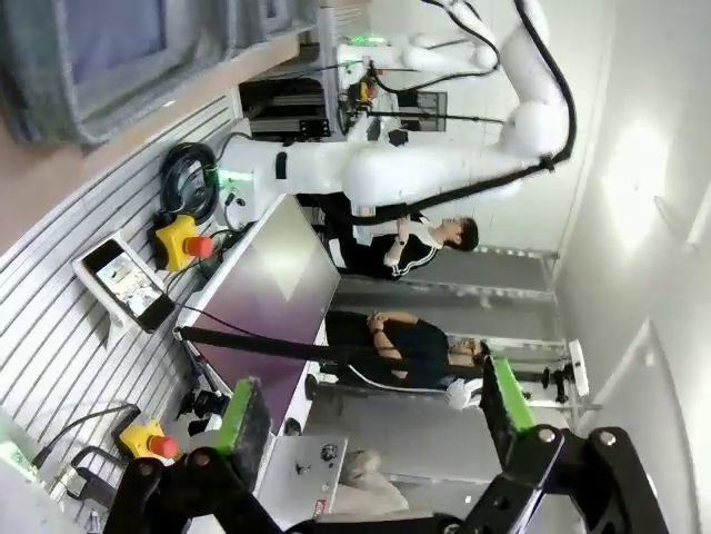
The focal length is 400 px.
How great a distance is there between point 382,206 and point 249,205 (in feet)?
1.04

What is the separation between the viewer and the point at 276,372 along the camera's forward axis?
946mm

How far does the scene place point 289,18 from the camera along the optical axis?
719 millimetres

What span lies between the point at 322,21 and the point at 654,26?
2.10 m

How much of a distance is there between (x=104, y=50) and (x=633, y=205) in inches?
115.09

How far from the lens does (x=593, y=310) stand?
2.81m

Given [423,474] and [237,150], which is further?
[423,474]

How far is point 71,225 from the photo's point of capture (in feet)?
1.52

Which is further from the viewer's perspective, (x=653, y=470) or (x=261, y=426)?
(x=653, y=470)

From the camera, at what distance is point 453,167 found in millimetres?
719

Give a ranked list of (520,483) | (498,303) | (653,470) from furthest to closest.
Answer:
(498,303), (653,470), (520,483)

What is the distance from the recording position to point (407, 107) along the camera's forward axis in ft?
8.84

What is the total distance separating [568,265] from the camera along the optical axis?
11.349ft

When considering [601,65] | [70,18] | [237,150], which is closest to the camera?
[70,18]

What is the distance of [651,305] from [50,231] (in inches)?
107.03

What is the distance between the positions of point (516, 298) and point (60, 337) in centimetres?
351.2

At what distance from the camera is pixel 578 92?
8.916 feet

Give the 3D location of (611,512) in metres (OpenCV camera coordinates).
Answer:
(0.060, 0.056, 0.069)

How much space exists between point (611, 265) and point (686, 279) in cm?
95.0

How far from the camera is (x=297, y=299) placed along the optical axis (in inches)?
43.33

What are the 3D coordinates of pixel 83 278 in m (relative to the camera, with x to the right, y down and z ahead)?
(-0.379, 0.008, 0.474)

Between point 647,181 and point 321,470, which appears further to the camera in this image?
point 647,181

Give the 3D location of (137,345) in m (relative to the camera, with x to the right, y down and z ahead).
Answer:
(-0.383, 0.126, 0.628)
